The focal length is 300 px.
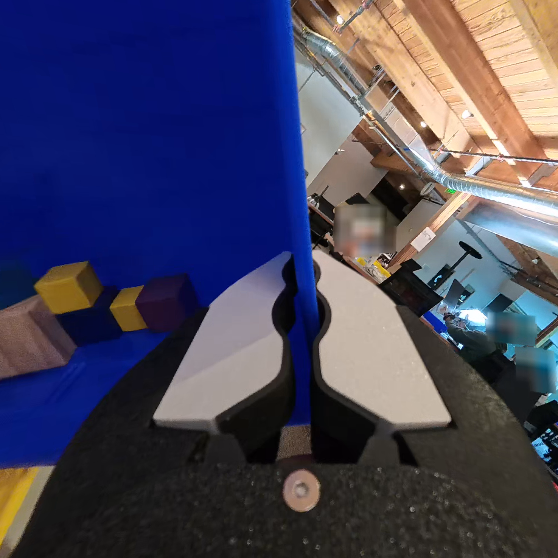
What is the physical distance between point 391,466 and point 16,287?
0.23 meters

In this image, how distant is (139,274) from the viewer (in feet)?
0.66

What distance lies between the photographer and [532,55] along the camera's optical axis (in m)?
2.89

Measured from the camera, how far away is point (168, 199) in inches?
7.01

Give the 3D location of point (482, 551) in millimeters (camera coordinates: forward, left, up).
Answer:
(41, -29, -39)

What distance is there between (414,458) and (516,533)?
0.02 metres

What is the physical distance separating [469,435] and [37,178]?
0.23 m

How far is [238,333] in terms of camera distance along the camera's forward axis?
0.09 meters

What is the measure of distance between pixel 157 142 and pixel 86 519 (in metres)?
0.16

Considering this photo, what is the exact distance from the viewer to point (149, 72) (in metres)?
0.15

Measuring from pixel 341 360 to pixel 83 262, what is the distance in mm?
183

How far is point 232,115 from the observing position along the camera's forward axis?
155 mm

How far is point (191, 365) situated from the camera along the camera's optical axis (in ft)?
0.25

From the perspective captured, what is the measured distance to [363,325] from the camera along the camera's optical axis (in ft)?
0.28

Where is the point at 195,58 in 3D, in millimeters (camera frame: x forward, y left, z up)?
(146, 38, 103)

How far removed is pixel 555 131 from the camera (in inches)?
135.36

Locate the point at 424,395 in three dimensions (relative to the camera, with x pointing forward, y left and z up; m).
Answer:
(0.066, -0.033, -0.026)
